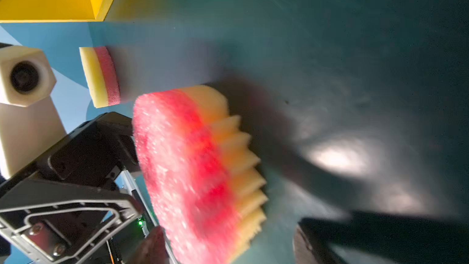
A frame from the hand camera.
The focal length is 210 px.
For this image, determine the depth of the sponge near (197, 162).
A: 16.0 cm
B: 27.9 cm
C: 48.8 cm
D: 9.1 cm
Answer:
D
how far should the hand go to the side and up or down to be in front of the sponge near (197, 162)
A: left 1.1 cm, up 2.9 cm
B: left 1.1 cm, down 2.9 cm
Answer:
A
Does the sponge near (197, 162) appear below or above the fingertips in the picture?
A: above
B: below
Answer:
A
